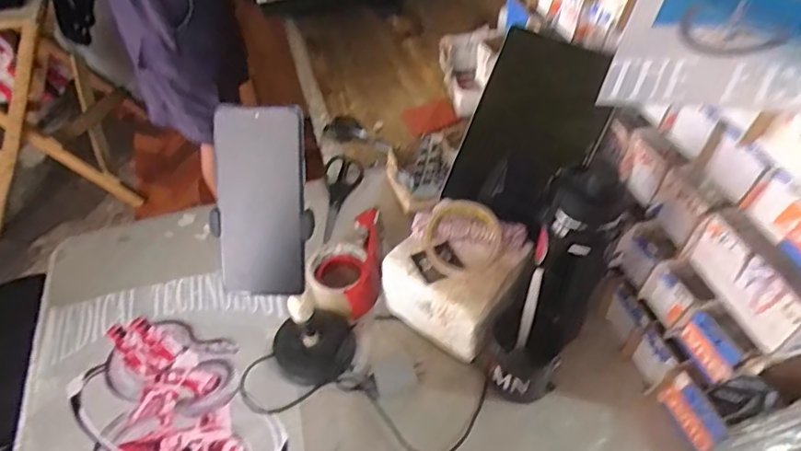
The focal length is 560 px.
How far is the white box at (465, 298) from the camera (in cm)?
71.3
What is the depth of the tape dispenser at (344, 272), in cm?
79.1
